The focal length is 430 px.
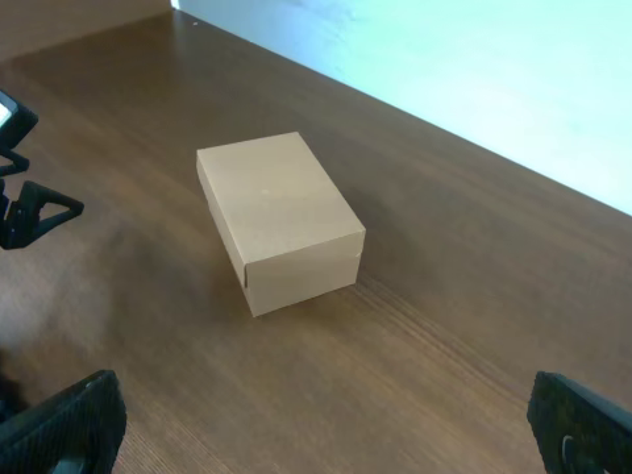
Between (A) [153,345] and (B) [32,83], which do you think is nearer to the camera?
(A) [153,345]

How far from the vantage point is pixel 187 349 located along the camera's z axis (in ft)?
1.535

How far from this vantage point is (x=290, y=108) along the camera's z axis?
2.661 ft

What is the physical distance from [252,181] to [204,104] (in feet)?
1.217

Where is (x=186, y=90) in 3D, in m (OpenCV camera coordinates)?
(-0.251, -0.285, 0.836)

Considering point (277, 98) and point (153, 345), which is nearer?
point (153, 345)

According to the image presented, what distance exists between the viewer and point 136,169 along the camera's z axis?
2.186 feet

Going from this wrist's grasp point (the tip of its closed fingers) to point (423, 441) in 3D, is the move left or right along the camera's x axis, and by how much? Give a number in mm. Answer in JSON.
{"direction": "right", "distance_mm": 102}

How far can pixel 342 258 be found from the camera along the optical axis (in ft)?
1.600

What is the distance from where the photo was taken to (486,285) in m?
0.549

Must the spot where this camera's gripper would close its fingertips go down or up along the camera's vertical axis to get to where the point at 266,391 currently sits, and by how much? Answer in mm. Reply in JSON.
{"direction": "down", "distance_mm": 124}

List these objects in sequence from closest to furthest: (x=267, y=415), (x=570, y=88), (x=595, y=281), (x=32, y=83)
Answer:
(x=267, y=415)
(x=595, y=281)
(x=570, y=88)
(x=32, y=83)

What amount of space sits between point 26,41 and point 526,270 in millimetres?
1046

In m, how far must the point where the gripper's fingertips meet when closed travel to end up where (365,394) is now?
0.374

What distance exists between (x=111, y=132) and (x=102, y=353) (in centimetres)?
41.8

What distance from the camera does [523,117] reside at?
69.1cm

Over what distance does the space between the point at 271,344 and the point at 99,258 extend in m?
0.251

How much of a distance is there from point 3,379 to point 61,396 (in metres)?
0.459

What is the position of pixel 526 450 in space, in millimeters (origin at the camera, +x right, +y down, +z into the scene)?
(207, 211, 411)

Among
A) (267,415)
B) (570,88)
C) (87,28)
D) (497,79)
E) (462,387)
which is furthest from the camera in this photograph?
(87,28)

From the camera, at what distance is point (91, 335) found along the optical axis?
0.473m

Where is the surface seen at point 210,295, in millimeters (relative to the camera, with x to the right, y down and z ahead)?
(-126, 70, 516)

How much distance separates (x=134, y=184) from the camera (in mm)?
642

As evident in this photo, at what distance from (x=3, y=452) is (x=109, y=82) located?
35.94 inches

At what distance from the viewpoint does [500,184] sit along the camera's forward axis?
694 millimetres

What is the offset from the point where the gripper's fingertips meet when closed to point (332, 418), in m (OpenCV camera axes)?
(0.014, 0.146, 0.331)

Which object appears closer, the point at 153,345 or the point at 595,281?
the point at 153,345
